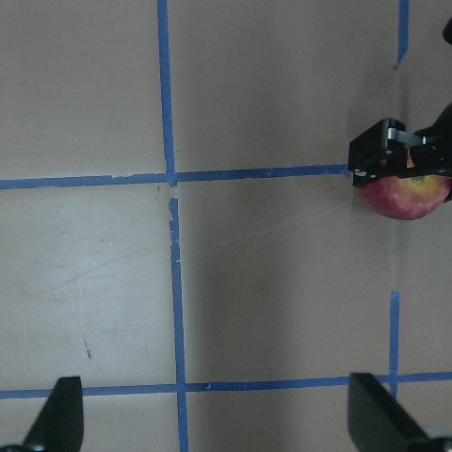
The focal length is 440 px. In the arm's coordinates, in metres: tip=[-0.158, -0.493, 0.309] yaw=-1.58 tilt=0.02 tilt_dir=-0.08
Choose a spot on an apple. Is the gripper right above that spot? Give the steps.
Apple: at (409, 198)
Where the gripper would land: (192, 253)
Error right in the image ≈ 0.197 m
Error up in the image ≈ 0.057 m
Image right, in the arm's axes = (cos(yaw), sin(yaw)) = (cos(-1.58), sin(-1.58)) = (-0.009, -1.000)
Image up, in the arm's axes = (-sin(yaw), cos(yaw)) = (1.000, -0.009)
Move = error right · image right + error up · image up = 0.197 · (-0.009, -1.000) + 0.057 · (1.000, -0.009) = (0.055, -0.198) m
New position = tip + move = (-0.158, -0.493) + (0.055, -0.198) = (-0.103, -0.691) m
Distance to move = √(0.055² + (-0.198)²) = 0.205 m
Lined up (within 0.02 m)? 0.205 ≥ 0.02, so no
